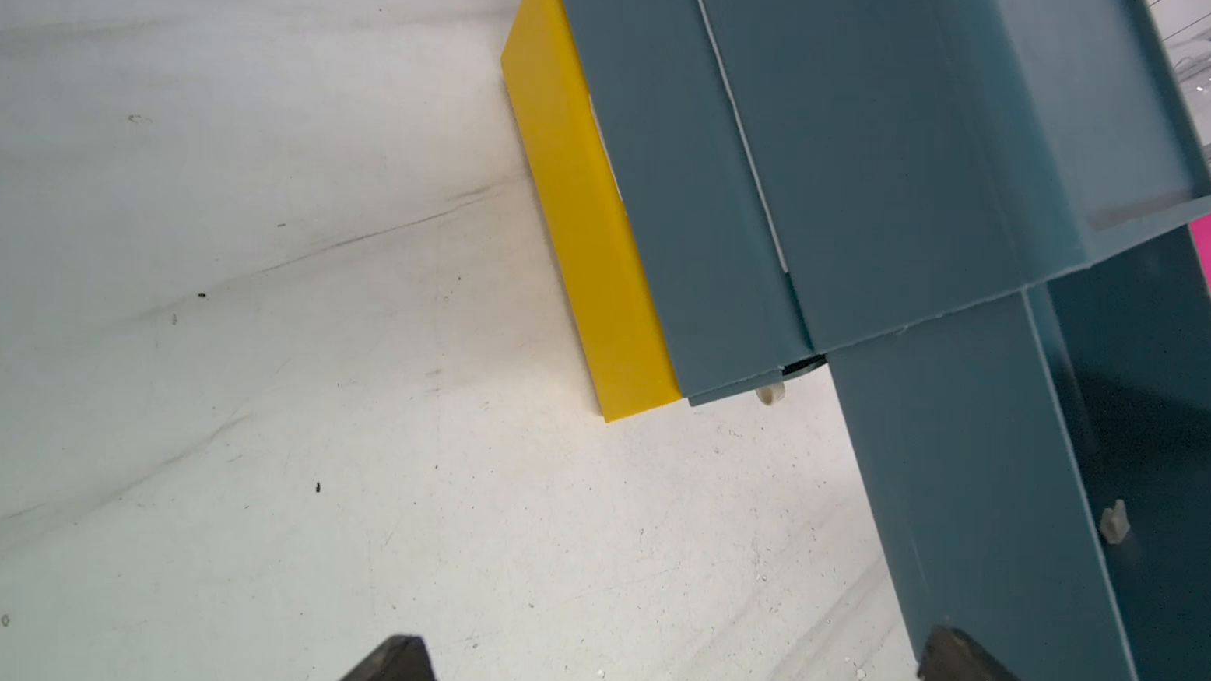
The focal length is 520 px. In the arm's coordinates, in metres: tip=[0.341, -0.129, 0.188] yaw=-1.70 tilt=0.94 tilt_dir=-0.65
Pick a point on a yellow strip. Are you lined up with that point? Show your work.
Yellow strip: at (622, 335)
Going straight down, the gripper lands at: (439, 582)
Offset right in the picture ≈ 0.057 m
Offset up in the picture ≈ 0.101 m
Picture right, in the arm's axes = (cos(yaw), sin(yaw)) = (cos(-1.70), sin(-1.70)) = (-0.129, -0.992)
Picture up, in the arm's axes = (-sin(yaw), cos(yaw)) = (0.992, -0.129)
Move = offset right × picture right + offset up × picture up = 0.057 × (-0.129, -0.992) + 0.101 × (0.992, -0.129) = (0.093, -0.070) m
Goal = tip + move = (0.341, -0.129) + (0.093, -0.070) = (0.434, -0.199) m
Length of the move = √(0.093² + (-0.070)²) = 0.116 m
Lined up (within 0.02 m)? 0.116 ≥ 0.02, so no
